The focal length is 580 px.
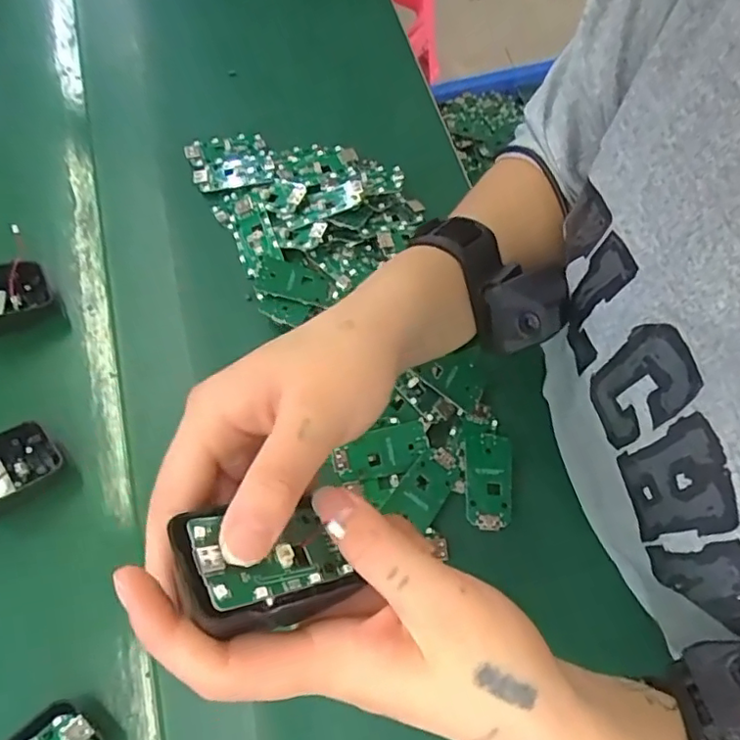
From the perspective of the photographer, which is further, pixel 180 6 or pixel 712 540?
pixel 180 6

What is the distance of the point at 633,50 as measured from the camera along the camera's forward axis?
26.5cm

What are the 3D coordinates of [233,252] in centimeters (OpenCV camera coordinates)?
(-10.5, -9.0, 45.3)

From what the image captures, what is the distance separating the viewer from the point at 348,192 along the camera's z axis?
1.469ft

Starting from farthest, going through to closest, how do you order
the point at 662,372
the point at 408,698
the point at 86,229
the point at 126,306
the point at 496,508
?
the point at 86,229 → the point at 126,306 → the point at 496,508 → the point at 662,372 → the point at 408,698

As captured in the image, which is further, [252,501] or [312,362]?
[312,362]

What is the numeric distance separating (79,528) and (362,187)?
31.7 cm

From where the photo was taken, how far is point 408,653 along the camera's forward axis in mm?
184

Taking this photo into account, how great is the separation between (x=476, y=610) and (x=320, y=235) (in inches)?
12.47

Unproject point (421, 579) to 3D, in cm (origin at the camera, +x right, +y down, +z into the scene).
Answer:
(1.7, 6.9, 18.8)

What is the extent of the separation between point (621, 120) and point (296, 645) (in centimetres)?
24.0

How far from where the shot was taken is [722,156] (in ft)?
0.664

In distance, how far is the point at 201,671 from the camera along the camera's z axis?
17.0cm

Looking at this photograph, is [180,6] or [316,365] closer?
[316,365]

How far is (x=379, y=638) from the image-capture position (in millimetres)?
188

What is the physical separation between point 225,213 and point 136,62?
229 mm

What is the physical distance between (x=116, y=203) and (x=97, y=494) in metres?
0.211

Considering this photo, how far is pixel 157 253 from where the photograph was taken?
43.0 centimetres

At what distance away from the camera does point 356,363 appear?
0.224 m

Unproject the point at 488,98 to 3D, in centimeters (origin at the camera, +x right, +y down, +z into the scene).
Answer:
(18.2, -41.3, 91.0)

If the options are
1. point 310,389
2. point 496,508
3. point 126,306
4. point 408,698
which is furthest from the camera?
point 126,306

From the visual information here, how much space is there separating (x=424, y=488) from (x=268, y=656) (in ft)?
0.679

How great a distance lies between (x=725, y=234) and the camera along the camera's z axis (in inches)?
7.81
